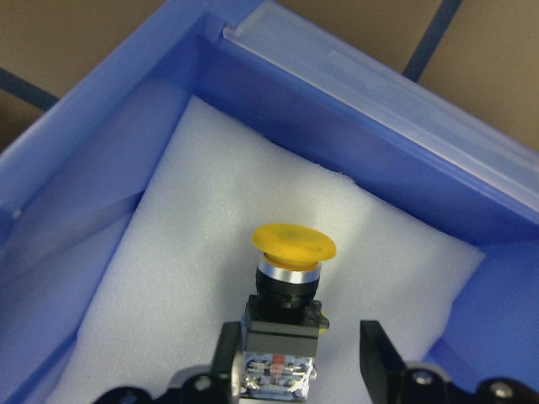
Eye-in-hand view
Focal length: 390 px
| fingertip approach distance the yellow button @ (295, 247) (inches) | 0.5 |
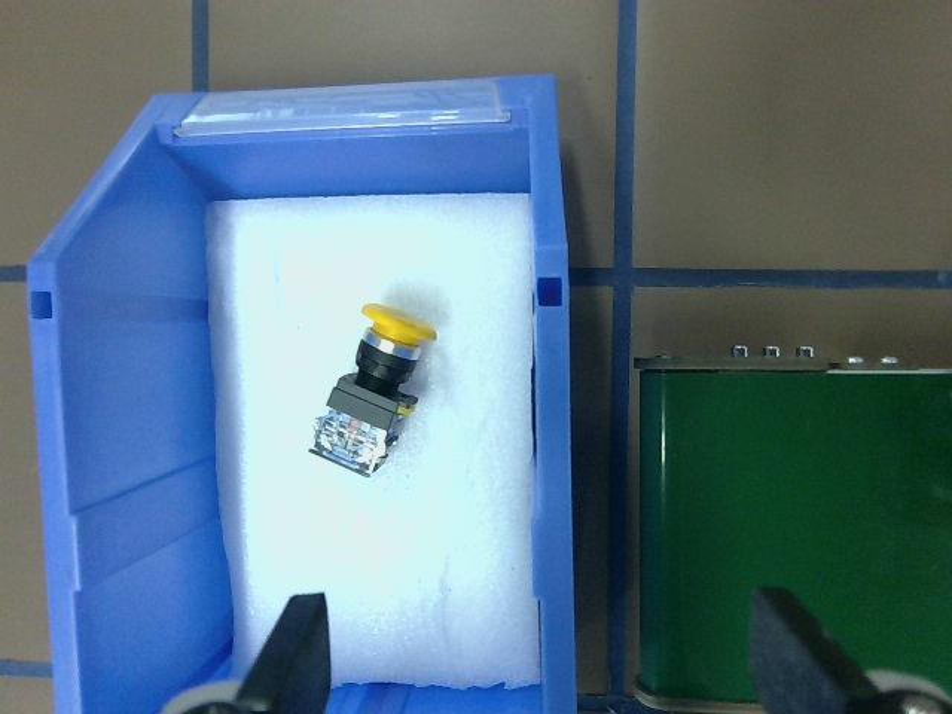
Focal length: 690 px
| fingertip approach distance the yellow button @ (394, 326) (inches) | 6.6 |
